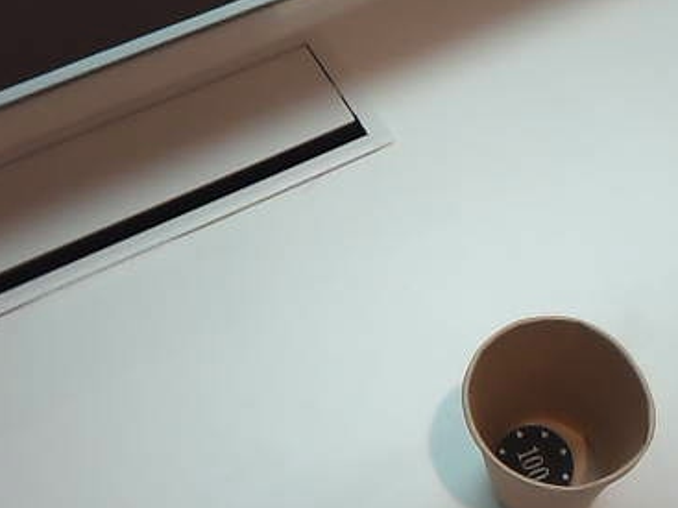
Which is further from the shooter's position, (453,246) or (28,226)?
(28,226)

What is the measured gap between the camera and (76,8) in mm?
530

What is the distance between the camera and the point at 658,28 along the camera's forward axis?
553 mm

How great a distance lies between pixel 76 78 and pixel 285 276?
0.720 ft

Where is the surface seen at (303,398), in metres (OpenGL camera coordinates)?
(-0.018, -0.075, -0.442)

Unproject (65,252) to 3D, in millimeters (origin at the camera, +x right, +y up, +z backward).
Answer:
(-156, 1, -512)

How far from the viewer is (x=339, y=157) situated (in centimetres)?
52.6

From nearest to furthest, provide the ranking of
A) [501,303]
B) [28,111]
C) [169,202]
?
[501,303] < [169,202] < [28,111]

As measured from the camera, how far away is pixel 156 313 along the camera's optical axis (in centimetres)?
48.2

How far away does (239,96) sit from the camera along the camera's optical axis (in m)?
0.563

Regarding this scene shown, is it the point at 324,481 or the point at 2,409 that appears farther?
the point at 2,409

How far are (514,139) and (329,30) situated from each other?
0.520 feet

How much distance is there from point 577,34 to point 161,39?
0.285 metres

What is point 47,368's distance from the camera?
18.60 inches

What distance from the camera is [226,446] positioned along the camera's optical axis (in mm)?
434

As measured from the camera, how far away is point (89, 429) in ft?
1.474

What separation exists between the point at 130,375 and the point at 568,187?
270mm

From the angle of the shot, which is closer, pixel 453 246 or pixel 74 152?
pixel 453 246

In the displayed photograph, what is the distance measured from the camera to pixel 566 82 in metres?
0.537

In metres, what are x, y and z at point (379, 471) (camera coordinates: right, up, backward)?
(0.020, -0.108, -0.414)

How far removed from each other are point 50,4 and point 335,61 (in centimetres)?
17.3

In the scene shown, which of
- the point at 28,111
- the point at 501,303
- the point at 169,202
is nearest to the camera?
the point at 501,303

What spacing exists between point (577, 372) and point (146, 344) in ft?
0.774
